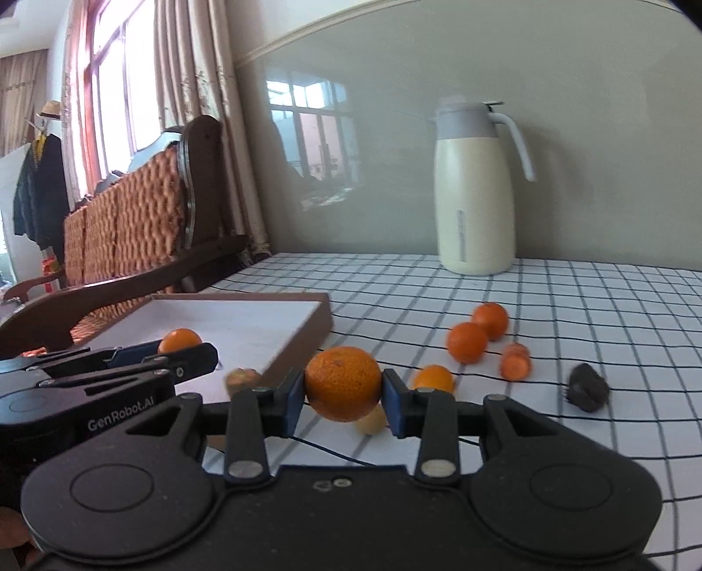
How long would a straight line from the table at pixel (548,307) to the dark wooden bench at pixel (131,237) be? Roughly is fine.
1083 mm.
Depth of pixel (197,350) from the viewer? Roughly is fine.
180 mm.
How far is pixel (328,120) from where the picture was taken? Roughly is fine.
659 mm.
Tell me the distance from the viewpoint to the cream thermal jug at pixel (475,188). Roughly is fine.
442 mm.
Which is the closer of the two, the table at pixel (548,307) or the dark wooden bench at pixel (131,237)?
The table.
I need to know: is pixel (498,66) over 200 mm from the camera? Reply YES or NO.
YES.
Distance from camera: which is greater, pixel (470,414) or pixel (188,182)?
Pixel (188,182).
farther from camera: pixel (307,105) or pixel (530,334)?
Pixel (307,105).
